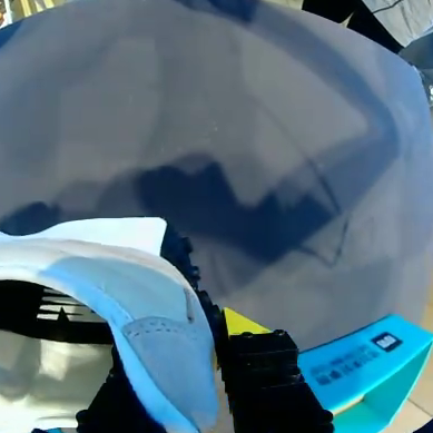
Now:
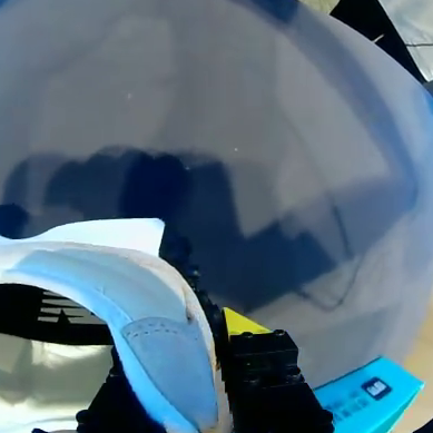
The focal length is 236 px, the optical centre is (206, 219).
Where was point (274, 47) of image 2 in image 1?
[244, 43]
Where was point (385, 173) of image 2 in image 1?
[365, 131]
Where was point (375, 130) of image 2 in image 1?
[349, 98]
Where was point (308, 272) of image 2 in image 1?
[300, 223]
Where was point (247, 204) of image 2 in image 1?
[236, 168]
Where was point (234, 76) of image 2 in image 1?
[213, 72]
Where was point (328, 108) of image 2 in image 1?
[299, 85]
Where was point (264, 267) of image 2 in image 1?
[258, 220]
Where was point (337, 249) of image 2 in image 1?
[325, 203]
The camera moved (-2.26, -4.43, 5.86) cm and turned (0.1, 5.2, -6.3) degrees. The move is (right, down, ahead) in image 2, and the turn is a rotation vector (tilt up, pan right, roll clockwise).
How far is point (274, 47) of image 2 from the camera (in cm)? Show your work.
In image 1: (244, 43)
Lens distortion: too large to triangulate
Depth ≈ 22.2 cm
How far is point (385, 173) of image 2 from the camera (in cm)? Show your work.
In image 1: (365, 131)
Lens distortion: too large to triangulate
Depth ≈ 28.6 cm
